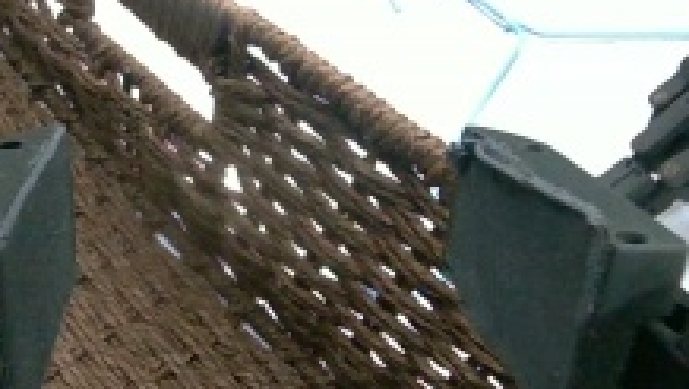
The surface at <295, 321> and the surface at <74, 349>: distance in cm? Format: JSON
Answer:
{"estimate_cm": 8.0}
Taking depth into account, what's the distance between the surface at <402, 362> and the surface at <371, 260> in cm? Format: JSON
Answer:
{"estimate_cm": 3.3}
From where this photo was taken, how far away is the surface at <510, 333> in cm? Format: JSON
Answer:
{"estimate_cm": 10.3}
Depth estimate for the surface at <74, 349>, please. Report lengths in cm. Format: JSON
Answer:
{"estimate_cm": 23.2}
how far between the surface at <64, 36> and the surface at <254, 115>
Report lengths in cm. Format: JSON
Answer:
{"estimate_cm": 11.1}
